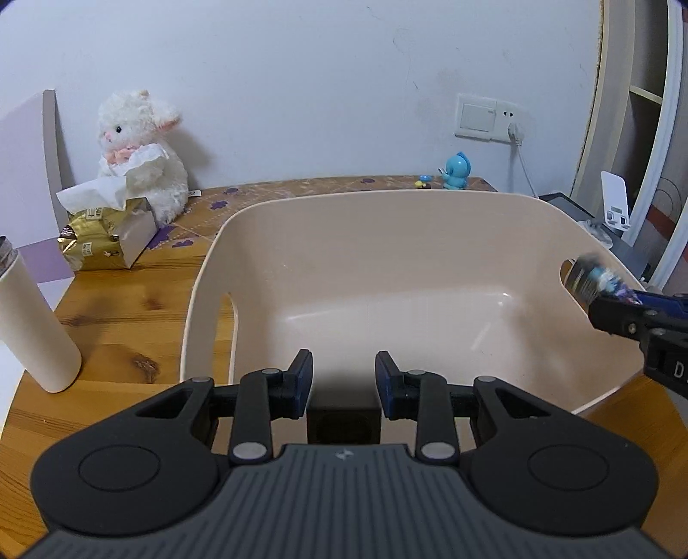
Q: So which is further, the spot at pixel [339, 16] or the spot at pixel [228, 281]?
A: The spot at pixel [339, 16].
Q: depth of the spot at pixel [420, 168]
A: 0.597 m.
Q: what's the real distance the spot at pixel [386, 229] to the spot at pixel [459, 156]
A: 0.345 m.
Q: I'm trying to figure out if the spot at pixel [459, 156] or the spot at pixel [386, 229] is closer to the camera. Which?
A: The spot at pixel [386, 229].
